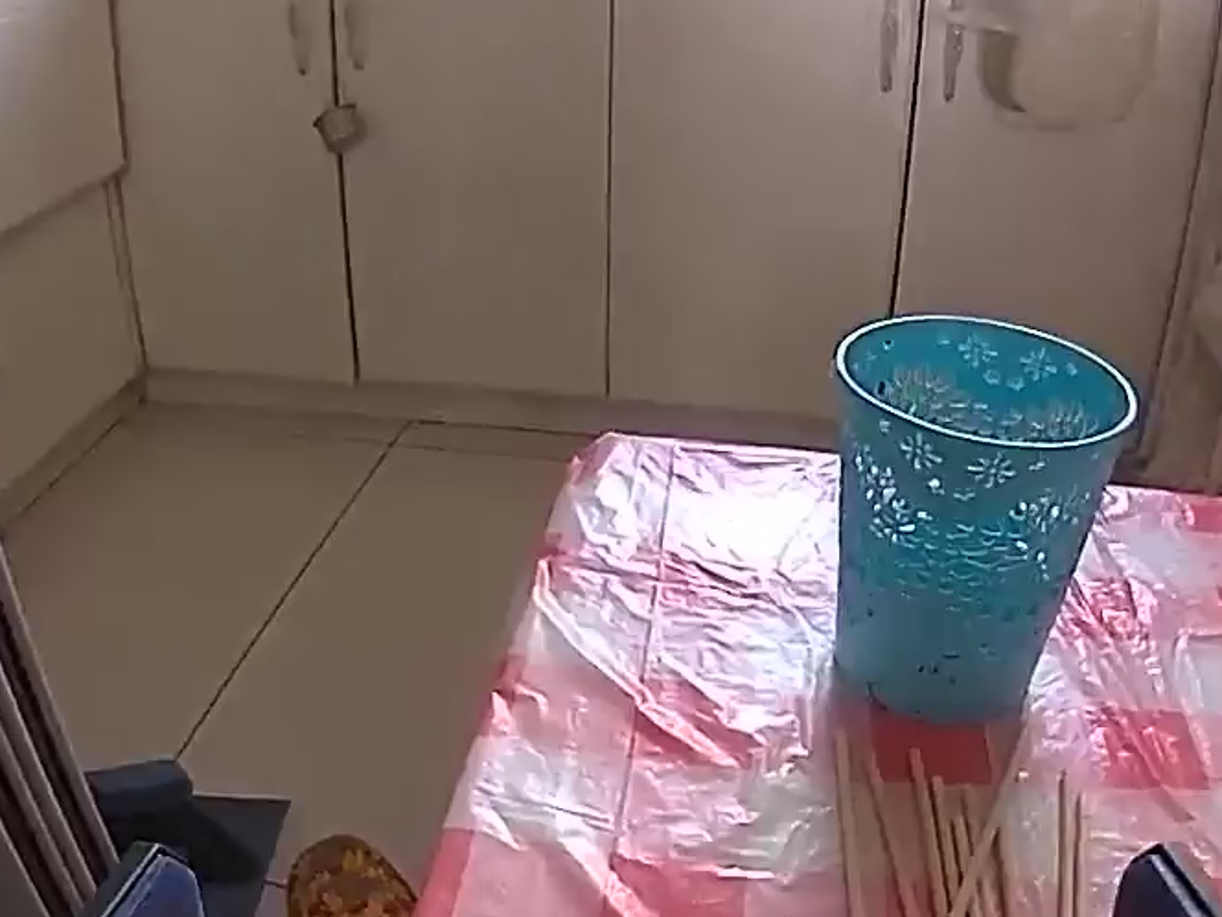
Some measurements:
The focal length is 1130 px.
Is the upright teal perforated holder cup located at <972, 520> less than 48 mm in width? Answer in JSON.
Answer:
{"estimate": false}
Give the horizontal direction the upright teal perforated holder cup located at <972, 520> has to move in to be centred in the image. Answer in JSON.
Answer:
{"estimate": "left"}
